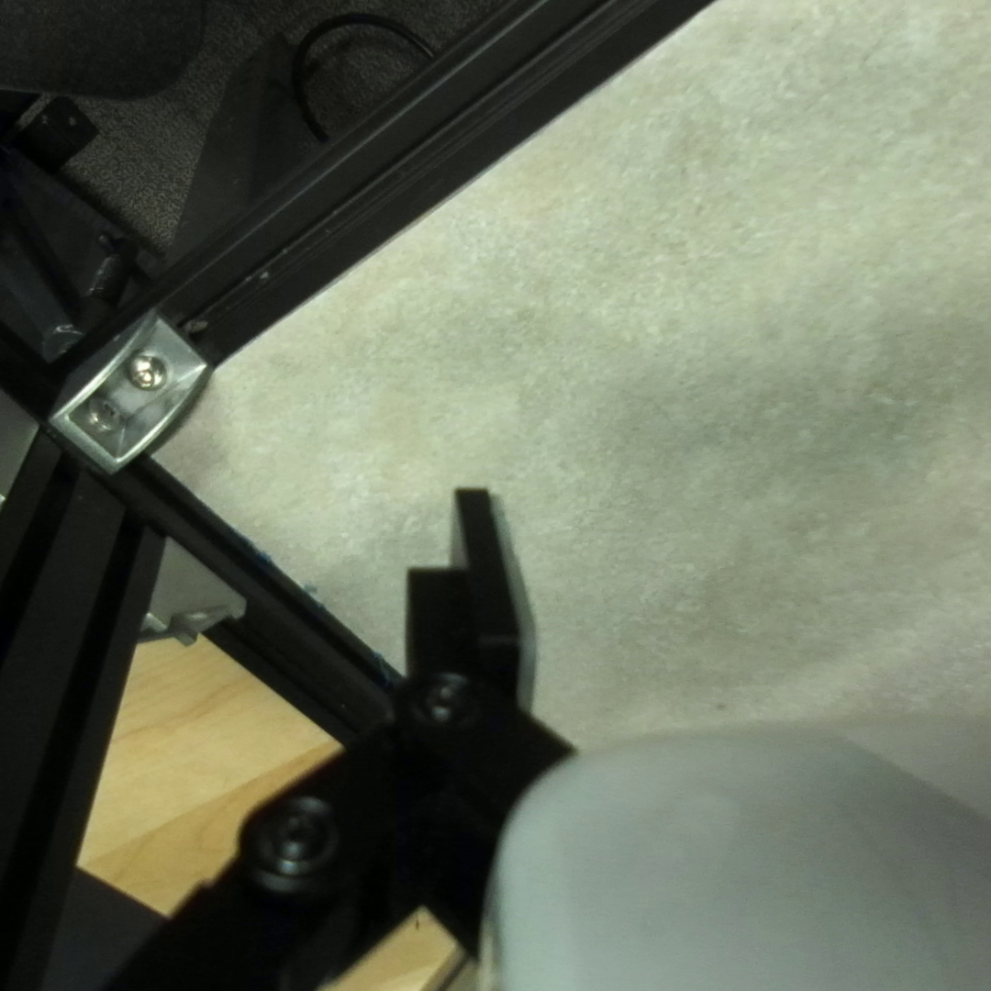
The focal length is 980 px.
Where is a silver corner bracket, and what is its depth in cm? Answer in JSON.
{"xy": [131, 390], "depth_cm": 22.6}
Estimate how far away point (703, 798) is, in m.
0.075
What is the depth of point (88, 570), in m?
0.207
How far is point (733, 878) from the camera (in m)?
0.069
